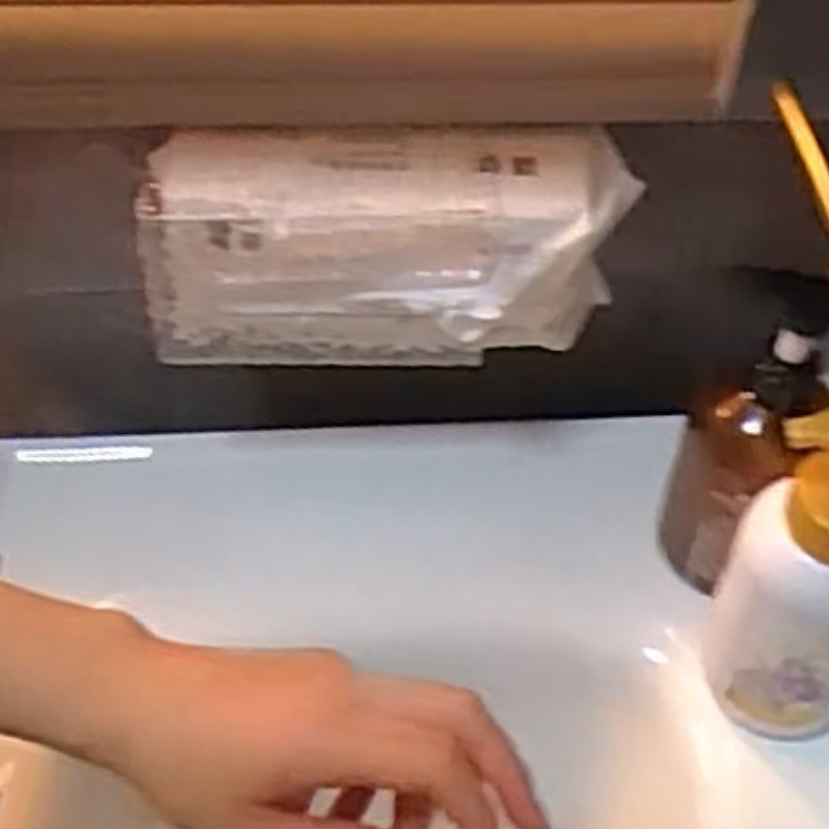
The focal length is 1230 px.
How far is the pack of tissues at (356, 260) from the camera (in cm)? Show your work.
Opposite edges: (134, 199), (642, 196)
Real size ≈ 26.0 cm
Size in pixels = √((642 − 134)² + (199 − 196)²) = 508 px
Distance from the camera = focal length × real size / size in pixels = 1230 × 26.0 / 508 = 63.0 cm
